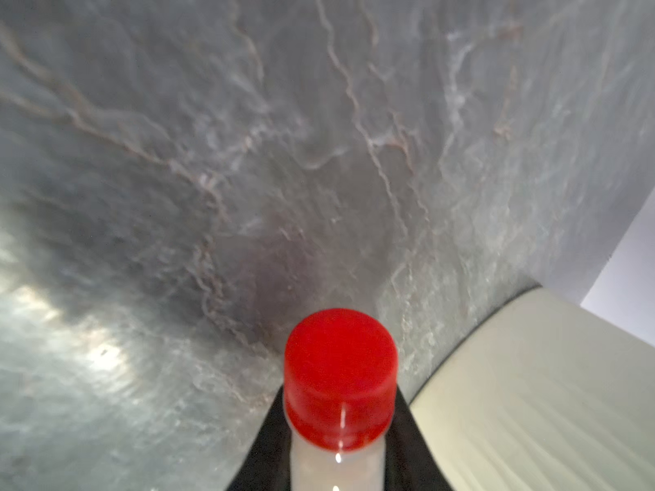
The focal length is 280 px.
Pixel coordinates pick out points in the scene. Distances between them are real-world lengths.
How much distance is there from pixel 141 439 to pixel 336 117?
10.5cm

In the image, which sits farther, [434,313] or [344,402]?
[434,313]

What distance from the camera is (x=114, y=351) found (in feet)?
0.222

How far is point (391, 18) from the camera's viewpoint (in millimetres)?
62

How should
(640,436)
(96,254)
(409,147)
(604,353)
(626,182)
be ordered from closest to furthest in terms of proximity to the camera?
(96,254) → (409,147) → (640,436) → (604,353) → (626,182)

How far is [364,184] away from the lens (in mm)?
82

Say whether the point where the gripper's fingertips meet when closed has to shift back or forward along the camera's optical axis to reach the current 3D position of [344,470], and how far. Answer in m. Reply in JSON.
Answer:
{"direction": "back", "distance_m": 0.033}

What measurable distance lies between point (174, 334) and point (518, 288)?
0.234 m

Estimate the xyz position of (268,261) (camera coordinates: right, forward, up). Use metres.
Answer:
(-0.016, 0.077, -0.004)

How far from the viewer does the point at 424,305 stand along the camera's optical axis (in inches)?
5.55

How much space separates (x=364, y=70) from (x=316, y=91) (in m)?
0.013

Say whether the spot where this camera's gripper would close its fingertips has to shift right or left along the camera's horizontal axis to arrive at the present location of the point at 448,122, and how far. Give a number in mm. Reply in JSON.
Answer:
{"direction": "right", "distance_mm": 38}

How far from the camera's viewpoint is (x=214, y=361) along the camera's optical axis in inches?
3.37

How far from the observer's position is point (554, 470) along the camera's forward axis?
0.485 feet

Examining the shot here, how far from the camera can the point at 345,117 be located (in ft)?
0.224

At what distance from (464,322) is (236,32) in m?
0.192

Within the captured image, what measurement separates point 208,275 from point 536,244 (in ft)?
0.672

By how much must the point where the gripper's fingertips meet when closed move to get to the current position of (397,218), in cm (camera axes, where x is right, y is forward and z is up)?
(2.4, 0.2, 5.9)

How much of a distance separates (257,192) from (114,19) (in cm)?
3.5

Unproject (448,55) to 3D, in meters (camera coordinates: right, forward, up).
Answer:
(0.033, 0.074, 0.049)

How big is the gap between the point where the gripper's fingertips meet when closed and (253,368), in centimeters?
2.8

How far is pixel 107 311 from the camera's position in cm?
6.2

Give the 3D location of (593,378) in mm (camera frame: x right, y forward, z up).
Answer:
(160, 163, -74)

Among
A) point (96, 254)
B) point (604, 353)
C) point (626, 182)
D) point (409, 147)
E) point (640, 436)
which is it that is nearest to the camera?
point (96, 254)

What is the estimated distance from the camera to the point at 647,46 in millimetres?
129

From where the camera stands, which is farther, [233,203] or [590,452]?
[590,452]
